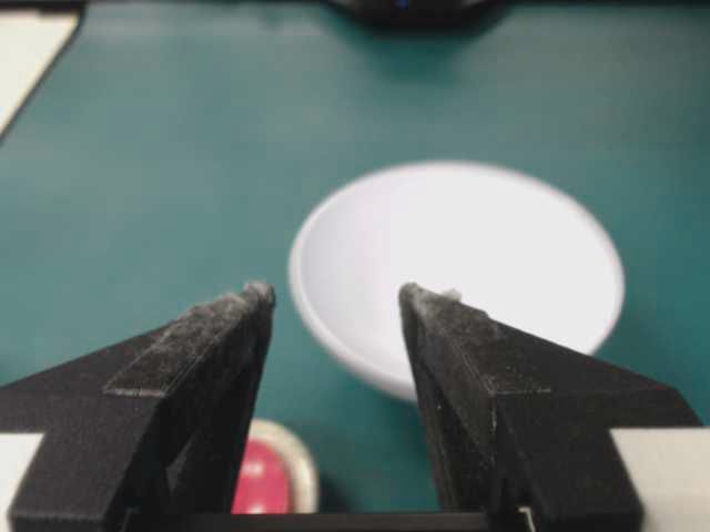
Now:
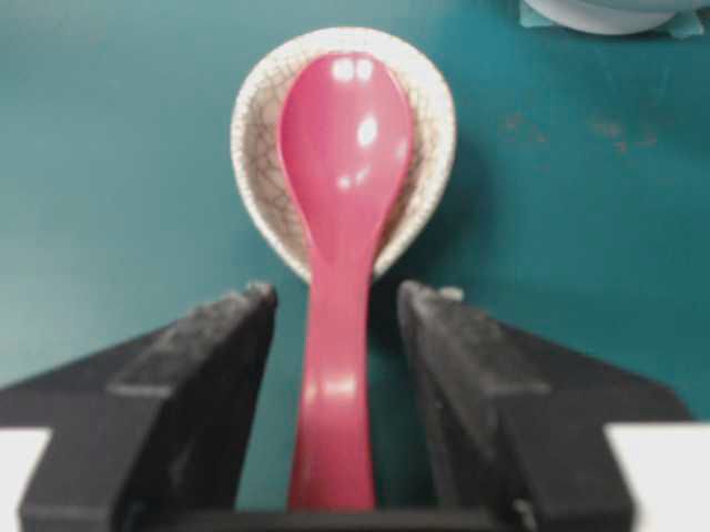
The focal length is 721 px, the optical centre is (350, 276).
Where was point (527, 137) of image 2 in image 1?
[379, 488]
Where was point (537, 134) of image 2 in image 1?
[386, 485]
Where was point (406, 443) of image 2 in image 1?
out of view
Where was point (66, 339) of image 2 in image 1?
out of view
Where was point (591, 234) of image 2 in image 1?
out of view
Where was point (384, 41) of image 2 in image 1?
[272, 434]
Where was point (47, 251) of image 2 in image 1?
out of view
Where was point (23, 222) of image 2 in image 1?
out of view
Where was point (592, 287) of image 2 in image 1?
out of view
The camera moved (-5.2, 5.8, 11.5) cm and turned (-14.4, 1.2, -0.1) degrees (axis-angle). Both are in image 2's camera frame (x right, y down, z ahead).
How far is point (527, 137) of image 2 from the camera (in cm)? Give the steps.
In image 1: (379, 488)
Lens distortion: small
With the camera's turn undone = (379, 488) rotated by (14.4, -1.2, 0.1) degrees = (363, 301)
Shift in x = 363 - 527 = -164 px
Pixels from centre = 363 - 350 = 13 px
Depth = (focal length * move right - pixels from centre * move ahead) / shift = (721 * (-5.2) - 13 * 11.5) / (-164) = (-3749.2 - 149.5) / (-164) = -3898.7 / (-164) = 23.8 cm
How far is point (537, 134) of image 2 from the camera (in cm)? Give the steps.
In image 1: (386, 485)
Lens distortion: small
With the camera's turn undone = (386, 485) rotated by (14.4, -1.2, 0.1) degrees = (369, 298)
Shift in x = 369 - 537 = -168 px
Pixels from centre = 369 - 350 = 19 px
Depth = (focal length * move right - pixels from centre * move ahead) / shift = (721 * (-5.2) - 19 * 11.5) / (-168) = (-3749.2 - 218.5) / (-168) = -3967.7 / (-168) = 23.6 cm
